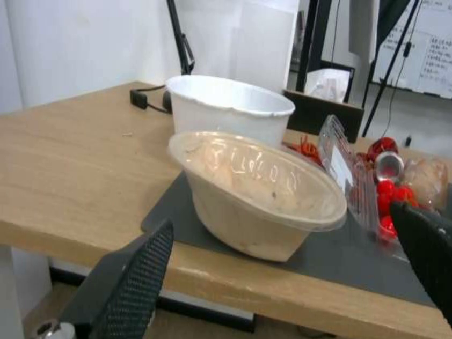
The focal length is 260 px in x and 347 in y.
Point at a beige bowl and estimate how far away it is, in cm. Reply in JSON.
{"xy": [276, 186], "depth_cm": 31.9}
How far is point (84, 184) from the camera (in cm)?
32.0
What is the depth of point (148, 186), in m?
0.34
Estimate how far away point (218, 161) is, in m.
0.33
